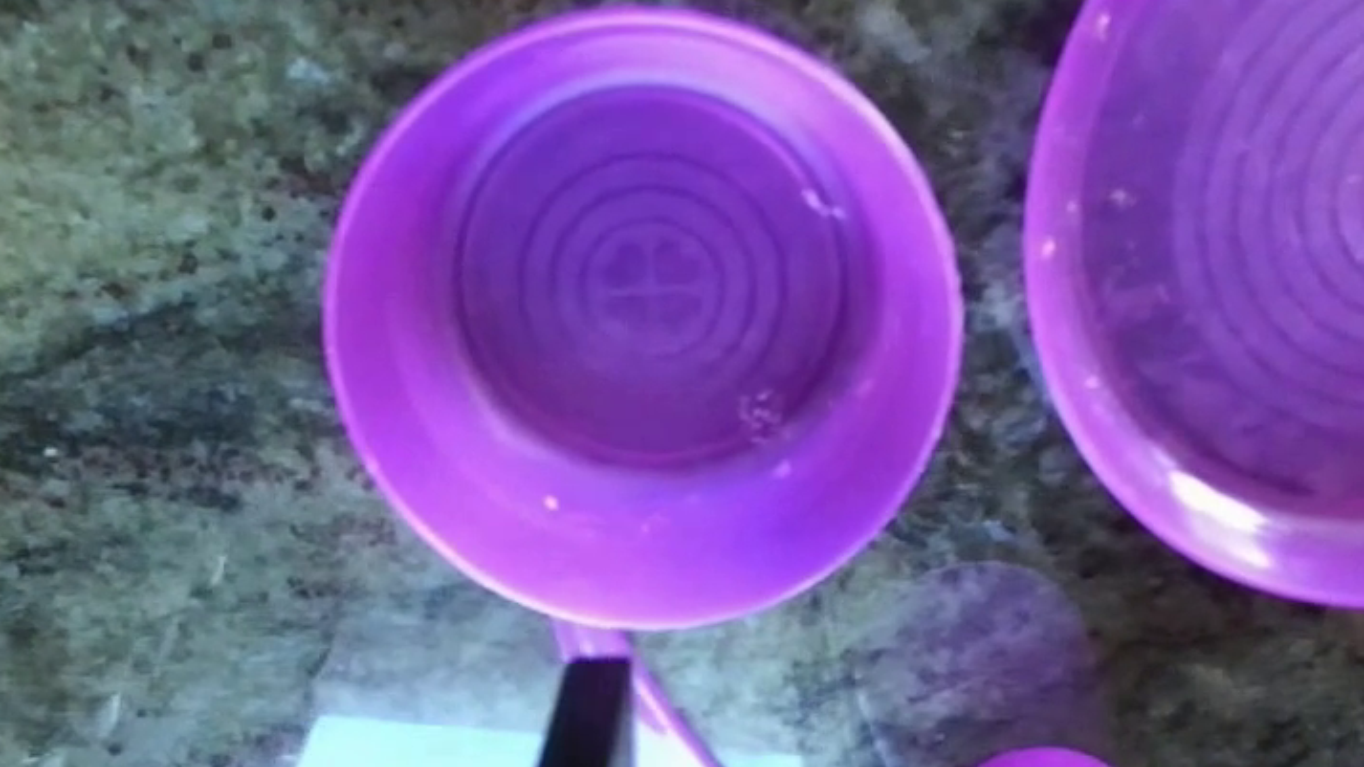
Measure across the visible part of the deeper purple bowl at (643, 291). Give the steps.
Actual size ≈ 11.9 cm
Edges: (421, 94), (868, 541)
Apparent size = √((868 - 421)² + (541 - 94)²) = 632 px
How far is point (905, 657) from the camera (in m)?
0.350
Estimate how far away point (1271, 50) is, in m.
0.289
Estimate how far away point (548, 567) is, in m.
0.294
